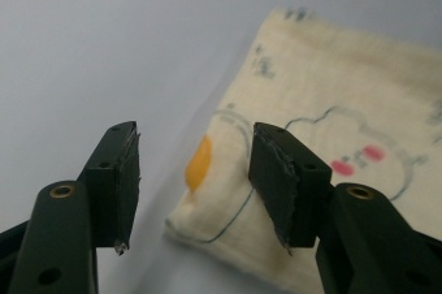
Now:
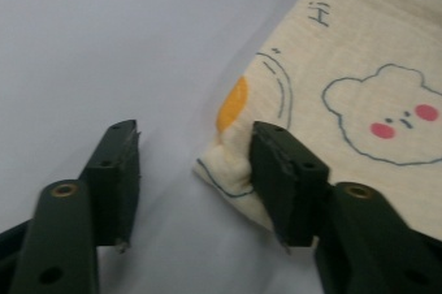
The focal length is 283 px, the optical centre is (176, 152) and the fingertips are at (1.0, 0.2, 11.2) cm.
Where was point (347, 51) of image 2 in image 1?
[296, 94]
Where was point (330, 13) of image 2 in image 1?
[274, 65]
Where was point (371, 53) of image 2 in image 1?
[317, 96]
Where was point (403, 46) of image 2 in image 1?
[341, 89]
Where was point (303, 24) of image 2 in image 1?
[252, 78]
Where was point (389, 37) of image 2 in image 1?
[328, 81]
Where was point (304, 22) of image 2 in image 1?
[253, 76]
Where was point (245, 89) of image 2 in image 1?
[209, 144]
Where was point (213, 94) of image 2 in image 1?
[177, 158]
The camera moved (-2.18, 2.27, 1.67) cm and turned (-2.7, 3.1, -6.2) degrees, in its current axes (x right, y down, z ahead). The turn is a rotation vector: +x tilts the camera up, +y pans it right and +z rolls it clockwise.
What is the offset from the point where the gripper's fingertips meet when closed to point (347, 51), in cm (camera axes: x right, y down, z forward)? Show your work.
In image 1: (296, 94)
Lens distortion: small
Corrected for the turn = (296, 94) rotated by (2.7, -3.1, 6.2) degrees = (286, 94)
Disparity in x = 286 - 347 = -61 px
Pixels from centre = 286 - 176 = 110 px
Depth = (focal length * move right - pixels from centre * move ahead) / disparity = (283 * (-2.18) - 110 * 1.67) / (-61) = (-616.94 - 183.7) / (-61) = -800.64 / (-61) = 13.1 cm
Right of the camera = (x - centre x) * depth / focal length = (347 - 176) * 13.1 / 283 = 7.9 cm
Down from the camera = (y - centre y) * depth / focal length = (51 - 152) * 13.1 / 283 = -4.7 cm
From the fingertips = (right, down, depth) - fingertips = (7.9, -4.7, 13.1) - (1.0, 0.2, 11.2) = (6.9, -4.9, 1.9) cm
Between the fingers? no
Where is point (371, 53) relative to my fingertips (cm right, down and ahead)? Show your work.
In image 1: (317, 96)
Lens distortion: small
Corrected for the turn = (317, 96) rotated by (2.7, -3.1, 6.2) degrees = (305, 98)
Disparity in x = 305 - 371 = -66 px
Pixels from centre = 305 - 176 = 129 px
Depth = (focal length * move right - pixels from centre * move ahead) / disparity = (283 * (-2.18) - 129 * 1.67) / (-66) = (-616.94 - 215.43) / (-66) = -832.37 / (-66) = 12.6 cm
Right of the camera = (x - centre x) * depth / focal length = (371 - 176) * 12.6 / 283 = 8.7 cm
Down from the camera = (y - centre y) * depth / focal length = (53 - 152) * 12.6 / 283 = -4.4 cm
From the fingertips = (right, down, depth) - fingertips = (8.7, -4.4, 12.6) - (1.0, 0.2, 11.2) = (7.7, -4.6, 1.4) cm
Between the fingers? no
